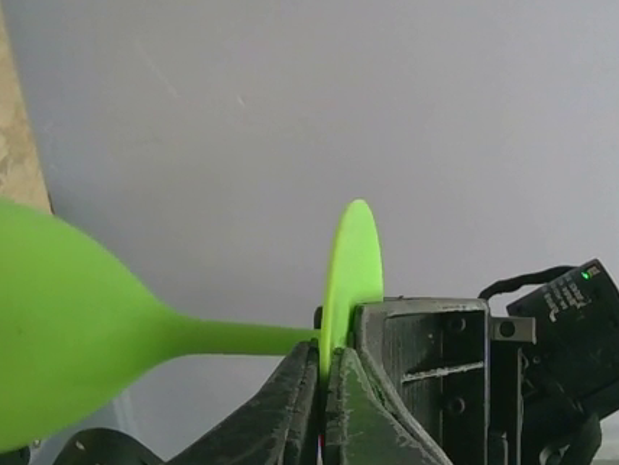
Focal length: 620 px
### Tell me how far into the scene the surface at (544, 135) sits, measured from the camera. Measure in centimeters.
Its depth is about 59.5 cm.

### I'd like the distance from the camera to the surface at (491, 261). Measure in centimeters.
65.7 cm.

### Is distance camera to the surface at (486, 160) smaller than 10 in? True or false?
false

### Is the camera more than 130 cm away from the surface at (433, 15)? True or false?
false

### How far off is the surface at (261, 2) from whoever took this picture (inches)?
I'd say 22.1 in.

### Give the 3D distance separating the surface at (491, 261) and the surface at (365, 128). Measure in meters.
Somewhere around 0.202 m.

